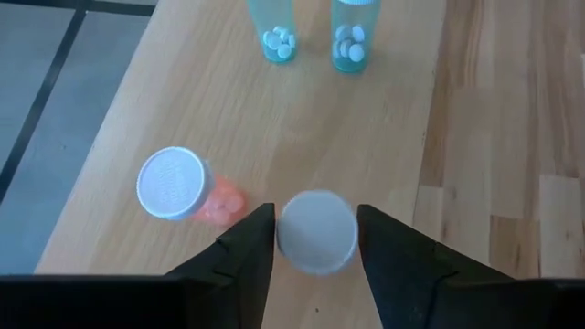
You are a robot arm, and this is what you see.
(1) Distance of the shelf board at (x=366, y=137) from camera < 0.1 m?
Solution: no
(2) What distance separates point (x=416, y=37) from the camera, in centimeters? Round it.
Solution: approximately 18 cm
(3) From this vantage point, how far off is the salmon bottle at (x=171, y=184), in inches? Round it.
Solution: approximately 4 in
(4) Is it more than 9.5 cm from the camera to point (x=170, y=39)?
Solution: yes
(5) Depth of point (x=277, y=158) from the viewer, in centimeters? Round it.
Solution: approximately 17 cm
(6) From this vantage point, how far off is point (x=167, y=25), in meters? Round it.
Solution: approximately 0.21 m
